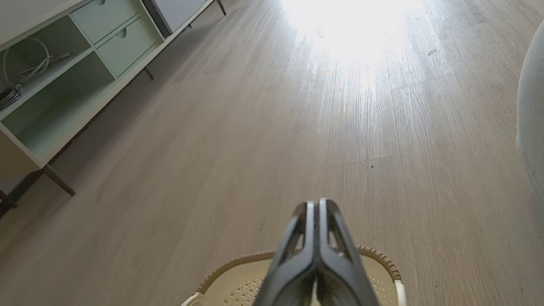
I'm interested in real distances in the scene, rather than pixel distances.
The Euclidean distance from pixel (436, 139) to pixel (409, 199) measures 18.8 centimeters.
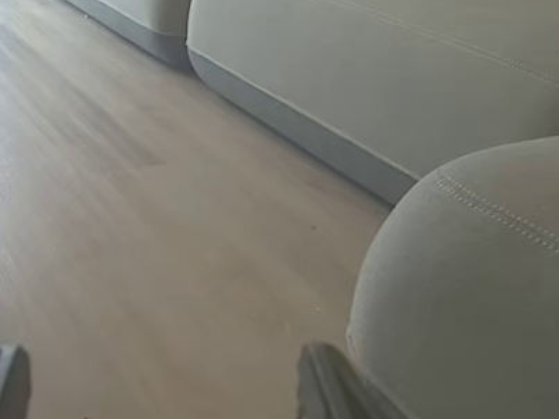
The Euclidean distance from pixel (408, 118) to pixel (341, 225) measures 21.6 centimeters.
